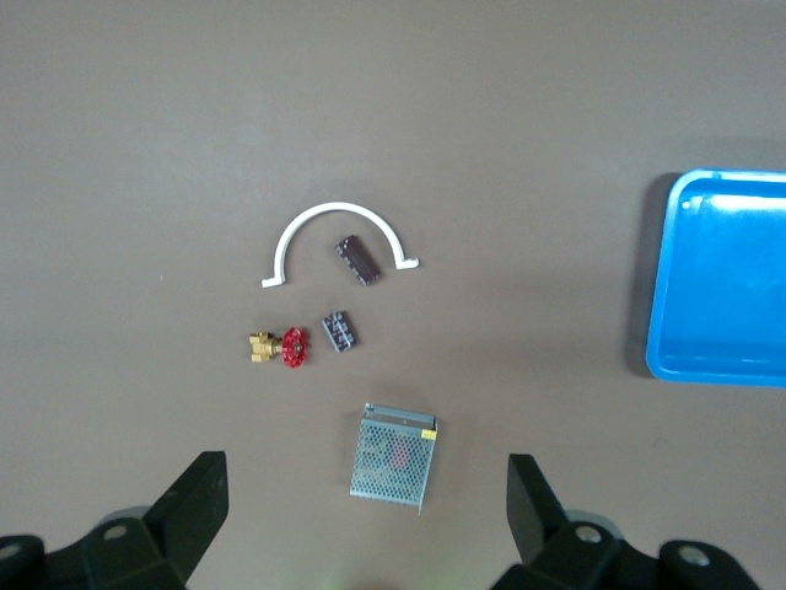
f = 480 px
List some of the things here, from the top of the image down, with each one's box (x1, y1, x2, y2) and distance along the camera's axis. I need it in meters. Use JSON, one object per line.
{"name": "blue plastic tray", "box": [647, 168, 786, 386], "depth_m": 0.615}
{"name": "white curved handle", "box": [262, 202, 419, 288], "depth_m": 0.592}
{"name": "black terminal block", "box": [335, 235, 381, 286], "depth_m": 0.592}
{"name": "black terminal block", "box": [322, 311, 357, 353], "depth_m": 0.609}
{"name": "brass valve", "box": [249, 327, 308, 369], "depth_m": 0.599}

